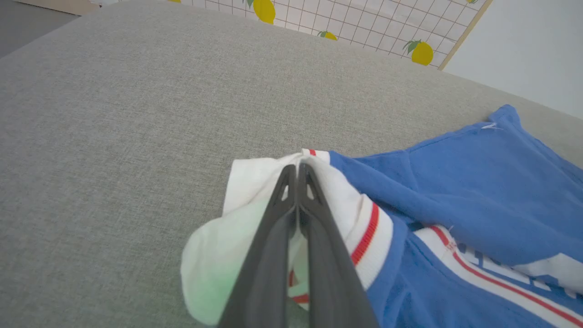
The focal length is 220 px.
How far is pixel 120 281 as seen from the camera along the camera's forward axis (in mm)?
111

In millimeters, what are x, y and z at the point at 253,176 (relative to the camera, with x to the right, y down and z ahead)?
(-22, 12, 135)

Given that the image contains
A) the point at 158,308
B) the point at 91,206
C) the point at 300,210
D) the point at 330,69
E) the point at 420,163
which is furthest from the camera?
the point at 330,69

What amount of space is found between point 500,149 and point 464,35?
29.46 inches

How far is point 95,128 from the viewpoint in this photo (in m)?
0.163

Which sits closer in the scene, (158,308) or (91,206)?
(158,308)

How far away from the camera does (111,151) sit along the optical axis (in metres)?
0.153

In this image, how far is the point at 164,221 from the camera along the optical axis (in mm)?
132

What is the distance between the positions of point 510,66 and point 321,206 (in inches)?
53.25

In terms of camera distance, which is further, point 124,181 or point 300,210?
point 124,181

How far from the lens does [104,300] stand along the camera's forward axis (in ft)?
0.345

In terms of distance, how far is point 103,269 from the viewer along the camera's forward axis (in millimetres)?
112

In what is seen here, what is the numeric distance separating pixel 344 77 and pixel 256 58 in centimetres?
10.6

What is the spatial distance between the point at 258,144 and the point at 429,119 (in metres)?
0.190

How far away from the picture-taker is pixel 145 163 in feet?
0.498

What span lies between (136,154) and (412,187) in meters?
0.203

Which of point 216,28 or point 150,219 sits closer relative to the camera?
point 150,219

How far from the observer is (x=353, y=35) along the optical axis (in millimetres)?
793

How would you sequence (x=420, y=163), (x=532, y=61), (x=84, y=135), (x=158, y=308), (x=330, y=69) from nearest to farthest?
(x=158, y=308) < (x=84, y=135) < (x=420, y=163) < (x=330, y=69) < (x=532, y=61)

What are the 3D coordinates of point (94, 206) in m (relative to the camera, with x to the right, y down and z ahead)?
(-0.118, 0.031, 0.130)

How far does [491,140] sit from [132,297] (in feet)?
1.079

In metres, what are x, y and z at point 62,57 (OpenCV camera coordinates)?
(-0.232, -0.100, 0.214)

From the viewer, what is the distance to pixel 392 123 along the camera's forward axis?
223 millimetres
